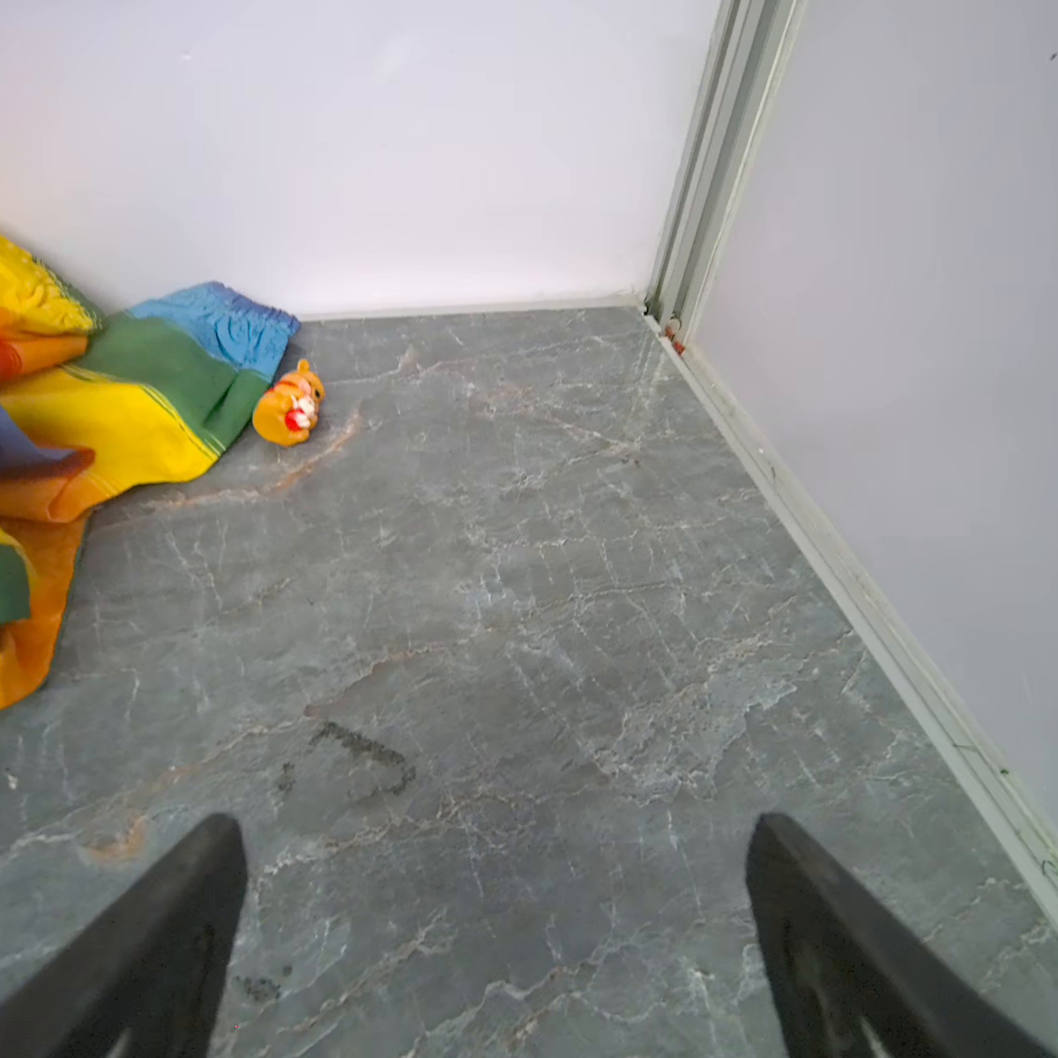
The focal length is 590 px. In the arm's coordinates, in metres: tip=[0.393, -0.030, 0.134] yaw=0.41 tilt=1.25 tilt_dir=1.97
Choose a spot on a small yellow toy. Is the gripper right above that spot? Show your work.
Small yellow toy: pixel (288, 409)
Going straight down, the gripper lands at: (469, 985)
Error right in the picture ≈ -0.100 m
Error up in the picture ≈ 0.226 m
Picture right, in the arm's axes = (cos(yaw), sin(yaw)) = (cos(0.41), sin(0.41)) = (0.917, 0.399)
Picture up, in the arm's axes = (-sin(yaw), cos(yaw)) = (-0.399, 0.917)
Move = error right · picture right + error up · picture up = -0.100 · (0.917, 0.399) + 0.226 · (-0.399, 0.917) = (-0.182, 0.167) m
Target = tip + move = (0.393, -0.030) + (-0.182, 0.167) = (0.211, 0.137) m
Length of the move = √((-0.182)² + 0.167²) = 0.247 m
Lined up (within 0.02 m)? 0.247 ≥ 0.02, so no
